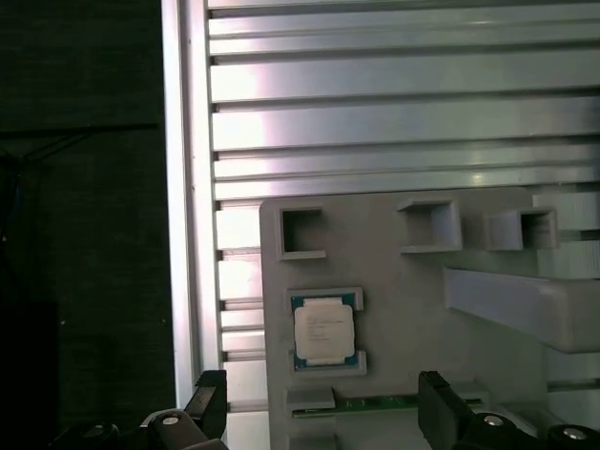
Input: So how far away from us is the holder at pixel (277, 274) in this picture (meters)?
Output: 0.295 meters
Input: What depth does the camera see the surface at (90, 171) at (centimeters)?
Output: 115.6 centimeters
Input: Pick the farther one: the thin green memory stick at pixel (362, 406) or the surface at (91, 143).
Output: The surface at (91, 143)
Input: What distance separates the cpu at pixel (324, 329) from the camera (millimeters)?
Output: 276 millimeters
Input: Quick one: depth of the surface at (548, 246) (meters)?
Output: 0.264 meters
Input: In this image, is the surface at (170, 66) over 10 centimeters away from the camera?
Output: Yes
